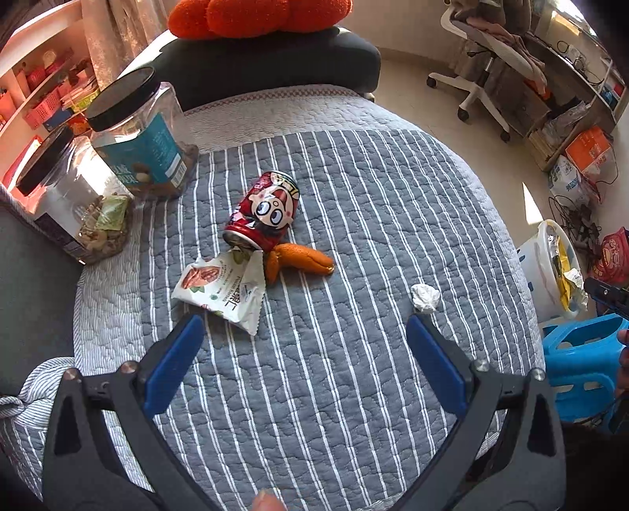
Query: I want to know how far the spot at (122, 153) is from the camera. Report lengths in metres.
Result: 0.189 metres.
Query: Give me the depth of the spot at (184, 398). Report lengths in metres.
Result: 0.187 metres.
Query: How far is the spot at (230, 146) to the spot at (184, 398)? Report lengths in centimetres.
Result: 32.8 centimetres.
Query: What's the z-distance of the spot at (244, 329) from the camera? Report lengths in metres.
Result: 0.211 metres.
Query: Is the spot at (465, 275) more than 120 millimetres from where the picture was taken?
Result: Yes.
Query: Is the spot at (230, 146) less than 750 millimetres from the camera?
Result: Yes.
